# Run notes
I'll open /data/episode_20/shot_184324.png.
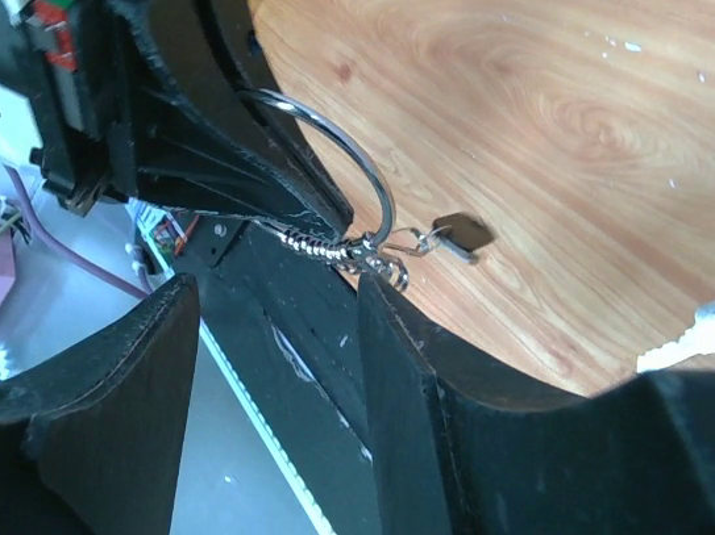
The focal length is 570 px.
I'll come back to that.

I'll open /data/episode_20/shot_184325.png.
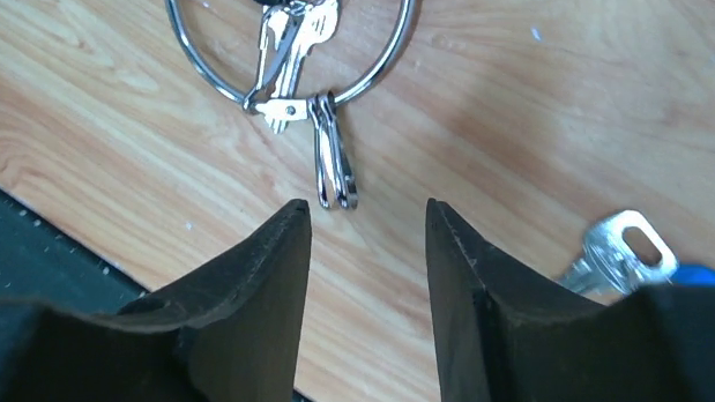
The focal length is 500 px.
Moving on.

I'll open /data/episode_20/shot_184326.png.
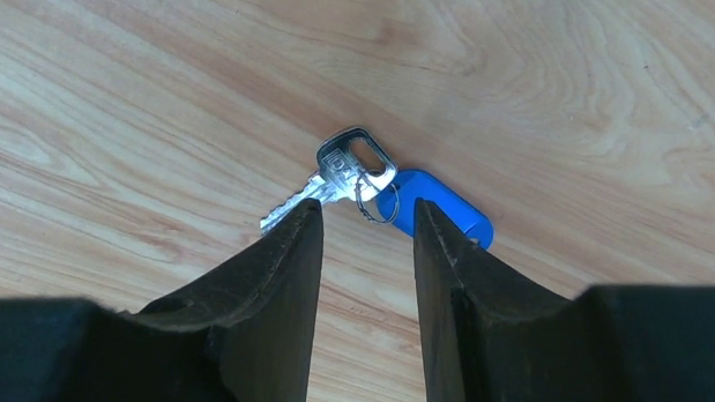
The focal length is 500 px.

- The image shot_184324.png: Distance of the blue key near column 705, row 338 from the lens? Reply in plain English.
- I'd estimate 25 centimeters.
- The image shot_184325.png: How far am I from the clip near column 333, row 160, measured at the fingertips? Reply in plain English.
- It measures 2 centimeters.
